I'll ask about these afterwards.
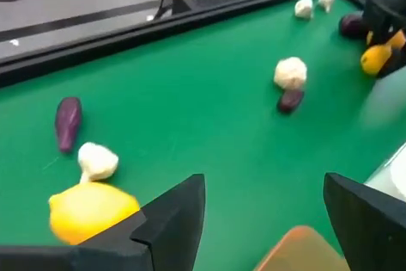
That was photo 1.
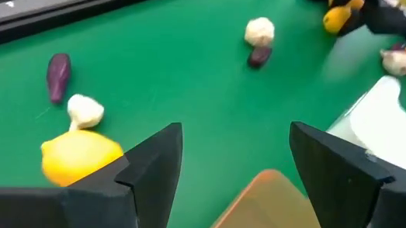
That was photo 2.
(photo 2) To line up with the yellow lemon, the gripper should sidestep left.
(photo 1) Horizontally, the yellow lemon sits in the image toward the left.
